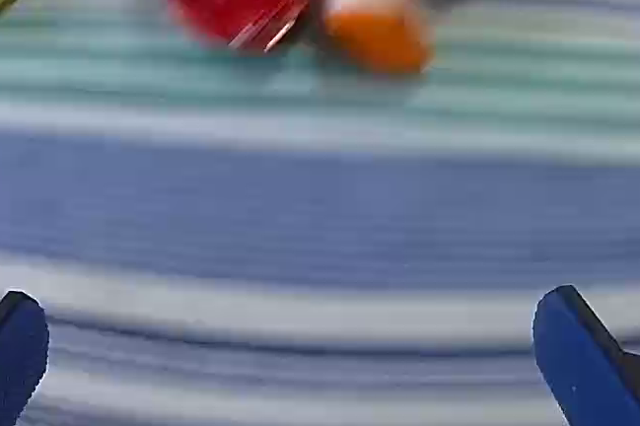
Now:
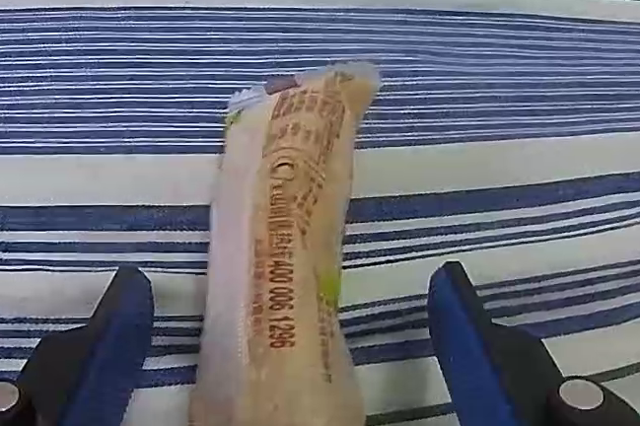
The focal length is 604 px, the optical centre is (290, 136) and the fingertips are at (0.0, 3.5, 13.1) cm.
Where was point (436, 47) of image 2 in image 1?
[465, 196]
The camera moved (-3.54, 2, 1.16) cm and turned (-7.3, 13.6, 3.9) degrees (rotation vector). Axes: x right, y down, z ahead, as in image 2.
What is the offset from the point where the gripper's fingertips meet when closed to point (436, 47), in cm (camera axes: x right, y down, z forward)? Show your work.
In image 1: (465, 196)
Lens distortion: small
With the camera's turn undone = (465, 196) rotated by (7.3, -13.6, -3.9) degrees = (317, 111)
Disparity in x = 317 - 436 = -119 px
Pixels from centre = 317 - 290 = 27 px
Depth = (focal length * move right - pixels from centre * move ahead) / disparity = (604 * (-3.54) - 27 * 1.16) / (-119) = (-2138.16 - 31.32) / (-119) = -2169.48 / (-119) = 18.2 cm
Right of the camera = (x - centre x) * depth / focal length = (436 - 290) * 18.2 / 604 = 4.4 cm
Down from the camera = (y - centre y) * depth / focal length = (47 - 136) * 18.2 / 604 = -2.7 cm
Offset = (right, down, depth) - fingertips = (4.4, -2.7, 18.2) - (0.0, 3.5, 13.1) = (4.4, -6.2, 5.1) cm
Between the fingers? no
